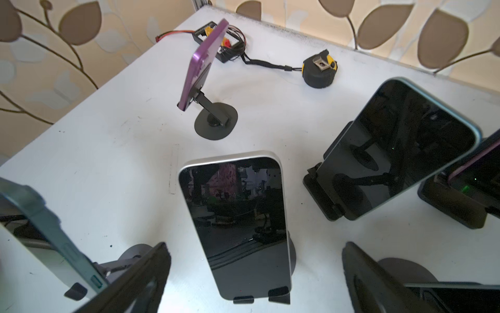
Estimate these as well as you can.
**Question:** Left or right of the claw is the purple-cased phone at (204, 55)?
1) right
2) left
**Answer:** 2

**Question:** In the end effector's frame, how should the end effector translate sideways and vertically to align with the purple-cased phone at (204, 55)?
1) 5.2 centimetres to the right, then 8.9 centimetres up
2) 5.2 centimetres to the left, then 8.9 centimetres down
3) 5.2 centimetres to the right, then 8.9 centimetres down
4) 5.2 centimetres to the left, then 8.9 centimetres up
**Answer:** 4

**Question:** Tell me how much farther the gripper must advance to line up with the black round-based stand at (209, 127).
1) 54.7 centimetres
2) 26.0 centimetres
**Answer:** 2

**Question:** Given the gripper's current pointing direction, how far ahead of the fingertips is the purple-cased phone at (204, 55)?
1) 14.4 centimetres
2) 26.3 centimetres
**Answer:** 1

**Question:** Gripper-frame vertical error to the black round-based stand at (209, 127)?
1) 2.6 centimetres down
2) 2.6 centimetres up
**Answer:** 1

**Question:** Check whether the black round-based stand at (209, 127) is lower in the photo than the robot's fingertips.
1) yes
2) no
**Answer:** 2

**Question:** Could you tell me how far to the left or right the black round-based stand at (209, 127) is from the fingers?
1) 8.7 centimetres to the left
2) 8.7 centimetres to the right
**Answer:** 1

